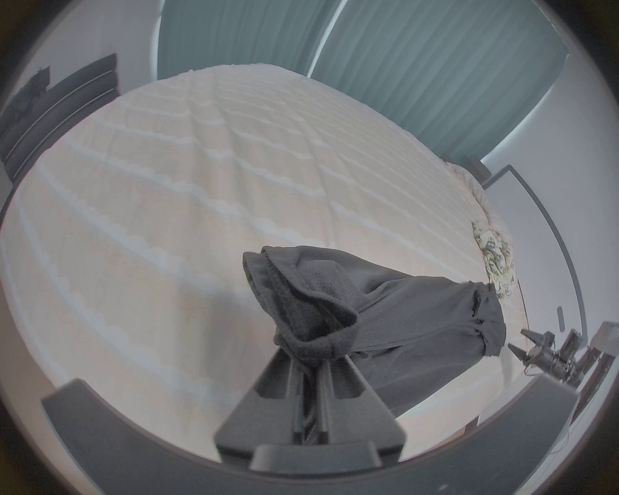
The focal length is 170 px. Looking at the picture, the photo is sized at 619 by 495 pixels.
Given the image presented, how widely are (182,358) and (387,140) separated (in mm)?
751

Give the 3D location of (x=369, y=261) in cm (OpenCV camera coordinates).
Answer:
(7.4, 1.7, 19.7)

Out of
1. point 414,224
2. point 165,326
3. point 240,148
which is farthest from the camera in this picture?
point 414,224

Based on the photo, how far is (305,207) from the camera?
0.199 meters

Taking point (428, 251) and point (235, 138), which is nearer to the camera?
point (235, 138)

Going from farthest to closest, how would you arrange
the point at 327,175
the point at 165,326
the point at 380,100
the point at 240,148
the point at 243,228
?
1. the point at 380,100
2. the point at 327,175
3. the point at 240,148
4. the point at 243,228
5. the point at 165,326

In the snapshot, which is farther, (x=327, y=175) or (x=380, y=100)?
(x=380, y=100)

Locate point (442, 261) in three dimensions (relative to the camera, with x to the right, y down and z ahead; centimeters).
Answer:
(26.5, 2.8, 27.7)

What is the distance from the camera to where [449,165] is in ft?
3.386

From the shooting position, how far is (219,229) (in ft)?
0.478

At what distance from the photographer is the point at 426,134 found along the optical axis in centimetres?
113.5

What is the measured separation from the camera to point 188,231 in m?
0.133

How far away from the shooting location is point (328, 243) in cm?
18.6

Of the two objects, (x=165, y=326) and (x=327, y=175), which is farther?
(x=327, y=175)

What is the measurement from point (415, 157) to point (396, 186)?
43.1 cm

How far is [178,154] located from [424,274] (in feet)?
1.299

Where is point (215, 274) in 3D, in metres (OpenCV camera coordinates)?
(-0.078, 0.023, 0.128)

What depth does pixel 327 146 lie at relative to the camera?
0.301m

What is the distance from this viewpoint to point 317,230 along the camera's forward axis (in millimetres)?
189

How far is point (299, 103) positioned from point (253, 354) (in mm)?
580

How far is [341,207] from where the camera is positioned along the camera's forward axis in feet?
0.740

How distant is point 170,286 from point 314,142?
0.320 metres

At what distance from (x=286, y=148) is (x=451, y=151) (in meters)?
1.919
